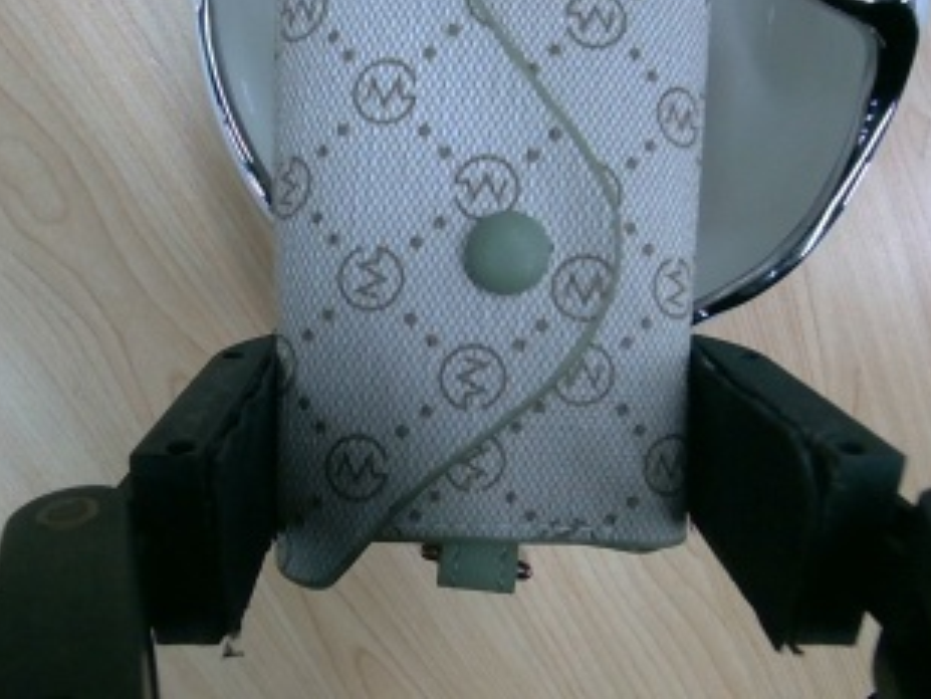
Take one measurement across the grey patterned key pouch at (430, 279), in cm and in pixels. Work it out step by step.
Physical size ≈ 5.3 cm
Opposite edges: (279, 277), (692, 284)
Size in the image = √((692 - 279)² + (284 - 277)²) = 413 px
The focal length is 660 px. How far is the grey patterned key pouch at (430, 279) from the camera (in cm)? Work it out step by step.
Distance from the camera = focal length · physical size / size in the image = 660 · 5.3 / 413 = 8.5 cm
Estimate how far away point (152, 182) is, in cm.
18.4
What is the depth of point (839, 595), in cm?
6.8
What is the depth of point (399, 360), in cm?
8.1
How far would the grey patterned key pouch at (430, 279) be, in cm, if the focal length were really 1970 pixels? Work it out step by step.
Distance from the camera = focal length · physical size / size in the image = 1970 · 5.3 / 413 = 25.3 cm
